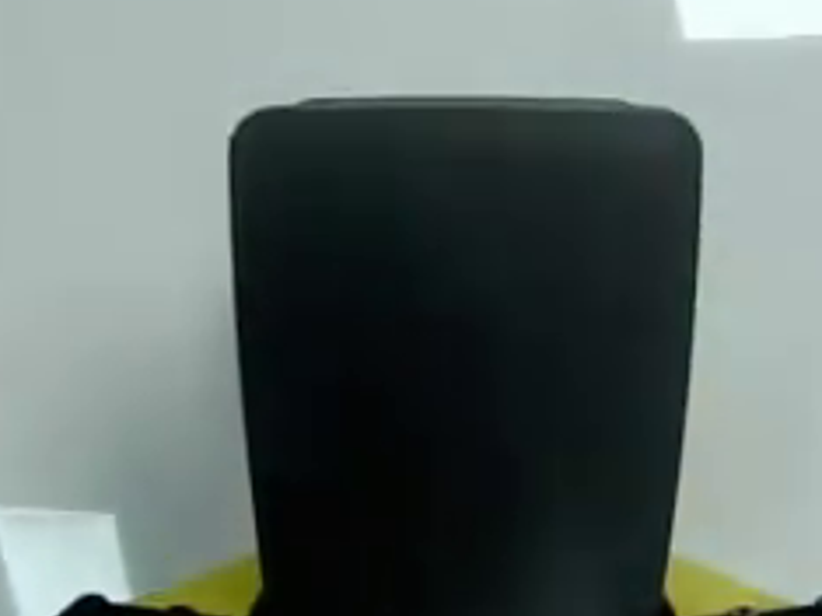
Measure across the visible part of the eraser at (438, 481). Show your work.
Physical span ≈ 4.9 cm
Opposite edges: (253, 481), (676, 481)
Span in the image = 676 - 253 = 423 px
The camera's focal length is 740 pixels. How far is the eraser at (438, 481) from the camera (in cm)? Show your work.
Depth = focal length * physical span / span in the image = 740 * 4.9 / 423 = 8.6 cm
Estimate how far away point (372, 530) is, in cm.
8.1
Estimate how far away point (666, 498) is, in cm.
8.0
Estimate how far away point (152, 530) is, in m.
0.153
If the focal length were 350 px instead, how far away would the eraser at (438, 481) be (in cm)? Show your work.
Depth = focal length * physical span / span in the image = 350 * 4.9 / 423 = 4.1 cm
